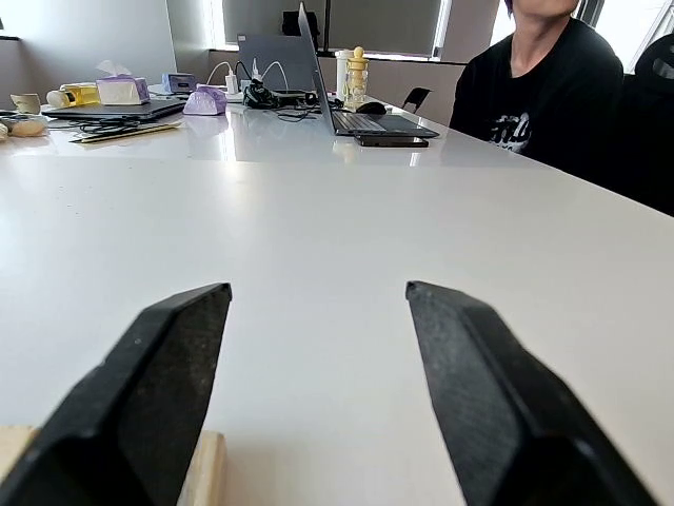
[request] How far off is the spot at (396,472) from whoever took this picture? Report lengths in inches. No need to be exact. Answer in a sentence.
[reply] From the viewpoint of this photo, the spot at (396,472) is 5in away.
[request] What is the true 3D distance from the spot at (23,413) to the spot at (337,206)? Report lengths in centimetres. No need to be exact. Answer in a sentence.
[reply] The estimated distance from the spot at (337,206) to the spot at (23,413) is 28cm.
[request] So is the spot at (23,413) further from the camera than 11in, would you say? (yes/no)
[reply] No.
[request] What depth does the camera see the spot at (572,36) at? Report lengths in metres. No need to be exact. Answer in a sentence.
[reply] The distance between the lens and the spot at (572,36) is 0.73m.
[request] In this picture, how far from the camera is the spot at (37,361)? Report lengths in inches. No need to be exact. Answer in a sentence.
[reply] The estimated depth of the spot at (37,361) from the camera is 6in.
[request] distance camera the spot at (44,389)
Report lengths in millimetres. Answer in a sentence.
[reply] The spot at (44,389) sits 140mm from the camera.
